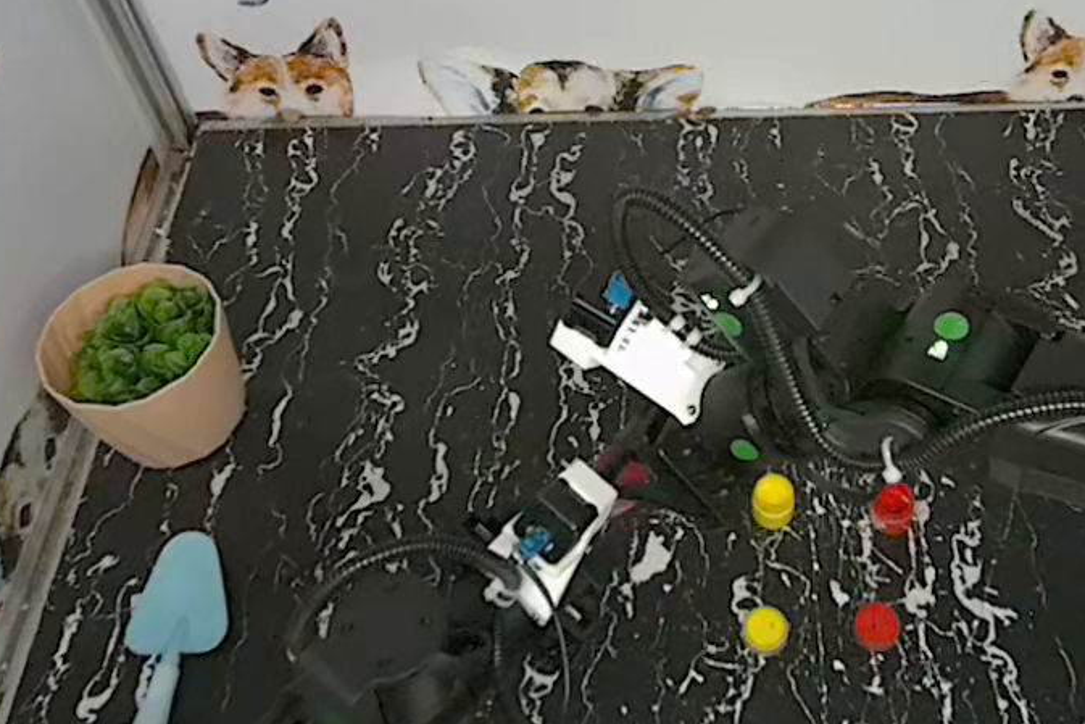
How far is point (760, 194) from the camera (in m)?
1.183
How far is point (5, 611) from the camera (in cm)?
96.1
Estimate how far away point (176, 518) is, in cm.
96.0
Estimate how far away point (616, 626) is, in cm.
90.3
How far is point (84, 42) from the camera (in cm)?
112.8
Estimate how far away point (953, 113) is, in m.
1.258
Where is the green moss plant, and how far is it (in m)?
(149, 334), 0.927 m
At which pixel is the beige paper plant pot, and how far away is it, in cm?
(166, 424), 90.5 cm
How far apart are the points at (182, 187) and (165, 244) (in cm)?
8.1
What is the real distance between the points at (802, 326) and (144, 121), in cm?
91.5
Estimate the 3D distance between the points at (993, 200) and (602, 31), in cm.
42.6
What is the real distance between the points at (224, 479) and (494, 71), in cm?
49.1
